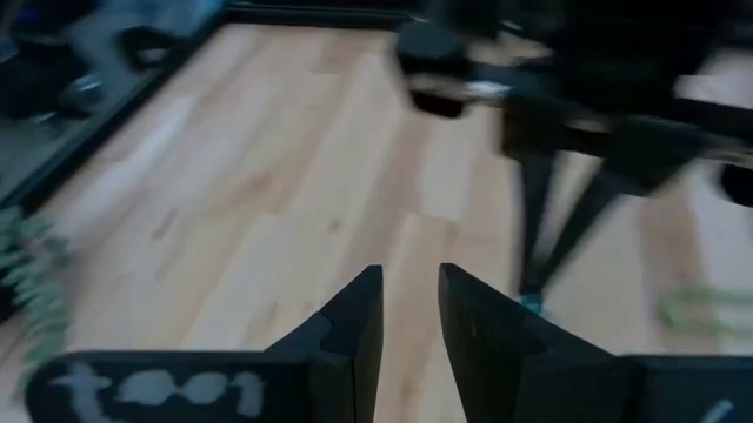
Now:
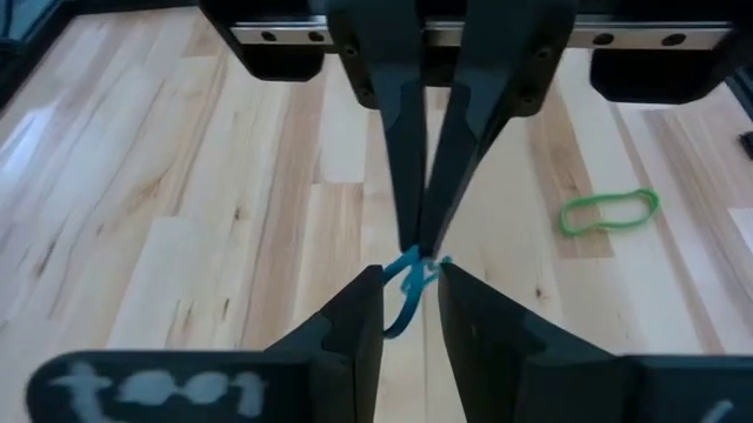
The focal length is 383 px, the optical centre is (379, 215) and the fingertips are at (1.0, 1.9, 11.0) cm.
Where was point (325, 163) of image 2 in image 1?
[425, 196]
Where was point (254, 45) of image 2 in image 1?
[421, 90]
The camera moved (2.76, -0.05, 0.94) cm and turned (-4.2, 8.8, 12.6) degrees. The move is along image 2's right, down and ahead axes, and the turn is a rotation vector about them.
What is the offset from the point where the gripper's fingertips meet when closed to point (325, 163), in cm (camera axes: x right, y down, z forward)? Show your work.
Same point in image 1: (425, 196)
Lens distortion: small
Without the rotation = (425, 196) rotated by (4.2, -8.8, -12.6) degrees = (358, 165)
Disparity in x = 358 − 325 = 33 px
Pixels from centre = 358 − 379 = -21 px
Depth = (focal length × move right − pixels from centre × move ahead) / disparity = (383 × 2.76 − (-21) × 0.94) / 33 = (1057.08 − (-19.74)) / 33 = 1076.82 / 33 = 32.6 cm
Right of the camera = (x − centre x) × depth / focal length = (325 − 379) × 32.6 / 383 = -4.6 cm
Down from the camera = (y − centre y) × depth / focal length = (163 − 215) × 32.6 / 383 = -4.4 cm
From the fingertips = (right, down, depth) − fingertips = (-4.6, -4.4, 32.6) − (1.0, 1.9, 11.0) = (-5.6, -6.3, 21.6) cm
Would the fingertips close on that exact spot? no
